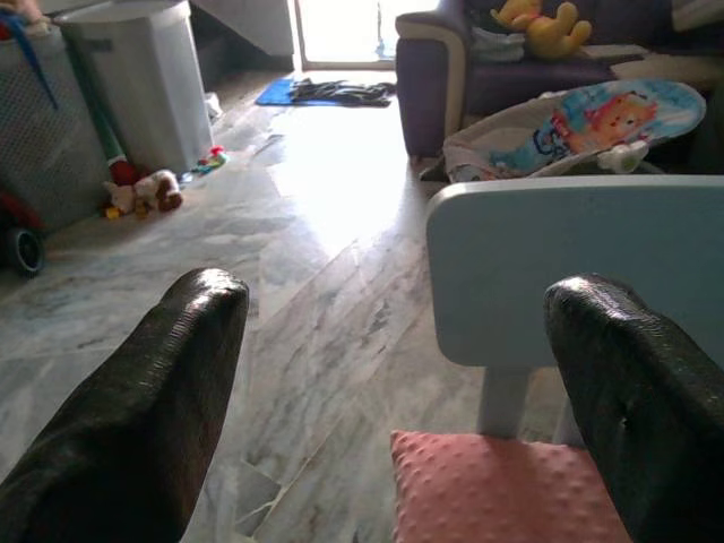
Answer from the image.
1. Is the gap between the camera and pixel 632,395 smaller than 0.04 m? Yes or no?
No.
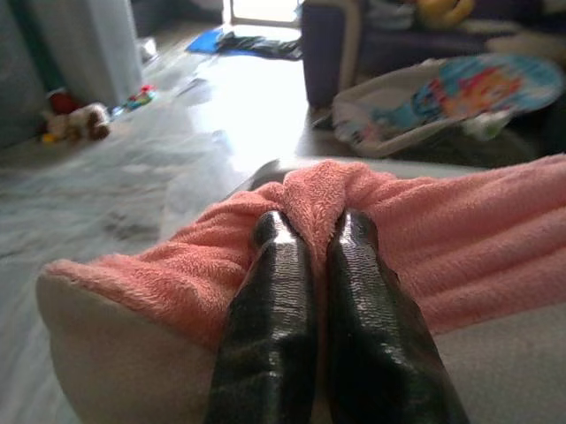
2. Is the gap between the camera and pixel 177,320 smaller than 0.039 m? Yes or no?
No.
